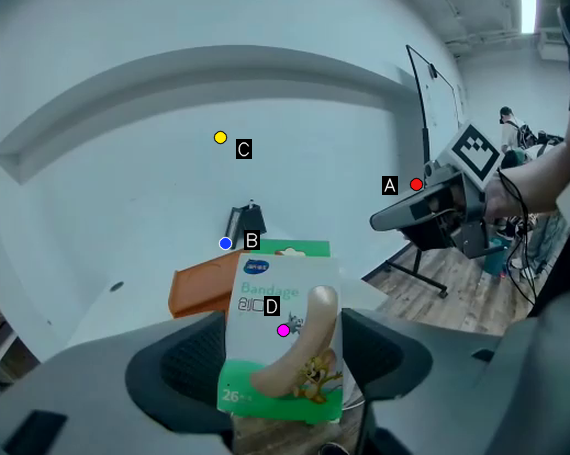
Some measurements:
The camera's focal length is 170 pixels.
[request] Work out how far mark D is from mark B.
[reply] approximately 25.5 inches
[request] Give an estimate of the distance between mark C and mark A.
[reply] approximately 70.1 inches
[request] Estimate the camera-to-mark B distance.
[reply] approximately 26.1 inches
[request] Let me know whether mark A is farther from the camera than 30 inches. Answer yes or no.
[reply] yes
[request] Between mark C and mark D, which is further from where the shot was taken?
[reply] mark C
